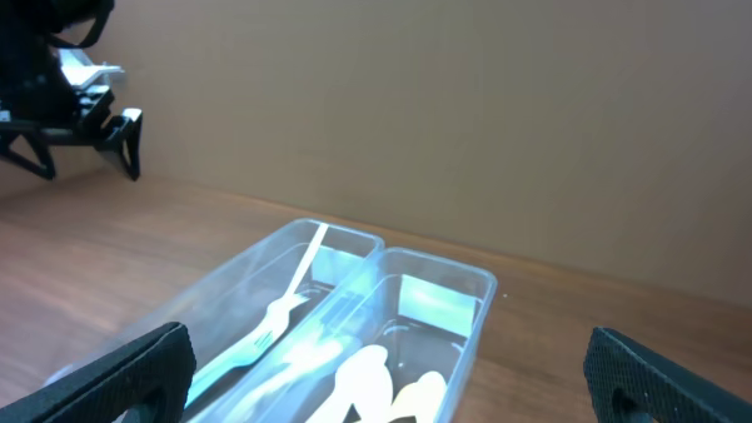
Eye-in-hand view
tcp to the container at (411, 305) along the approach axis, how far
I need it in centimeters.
about 31.7 centimeters
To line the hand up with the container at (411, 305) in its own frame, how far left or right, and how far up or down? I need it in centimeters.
right by 2.4 centimeters, then down by 25.0 centimeters
